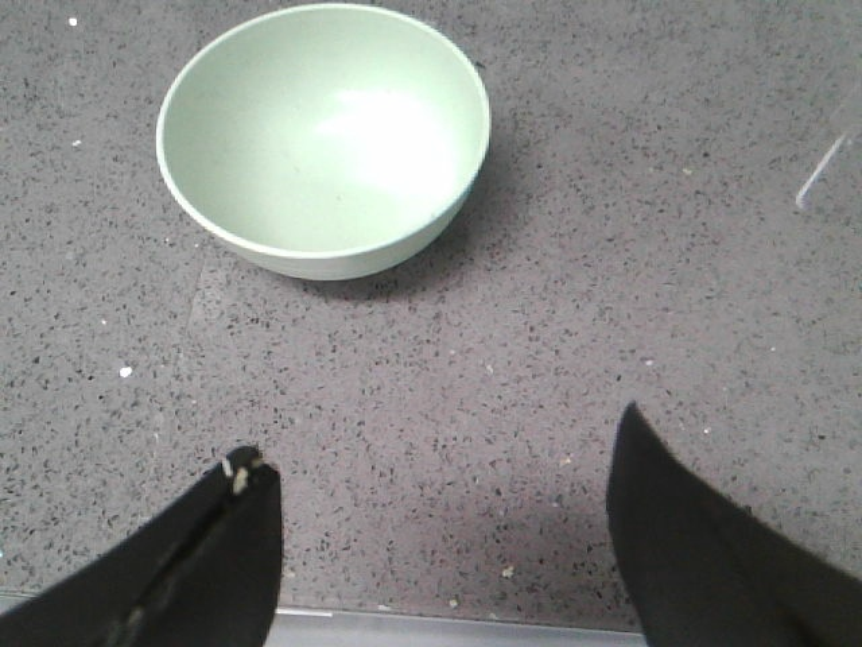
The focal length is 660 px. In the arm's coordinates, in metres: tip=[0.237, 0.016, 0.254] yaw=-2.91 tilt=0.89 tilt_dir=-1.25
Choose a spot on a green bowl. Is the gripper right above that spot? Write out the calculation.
Green bowl: at (321, 135)
Spot straight below the gripper: (482, 591)
Gap right in the picture ≈ -0.065 m
Gap up in the picture ≈ 0.208 m
Picture right, in the arm's axes = (cos(yaw), sin(yaw)) = (cos(-2.91), sin(-2.91)) = (-0.973, -0.230)
Picture up, in the arm's axes = (-sin(yaw), cos(yaw)) = (0.230, -0.973)
Move = gap right · picture right + gap up · picture up = -0.065 · (-0.973, -0.230) + 0.208 · (0.230, -0.973) = (0.111, -0.187) m
New position = tip + move = (0.237, 0.016) + (0.111, -0.187) = (0.348, -0.171) m
Length of the move = √(0.111² + (-0.187)²) = 0.217 m
Lined up (within 0.02 m)? 0.217 ≥ 0.02, so no
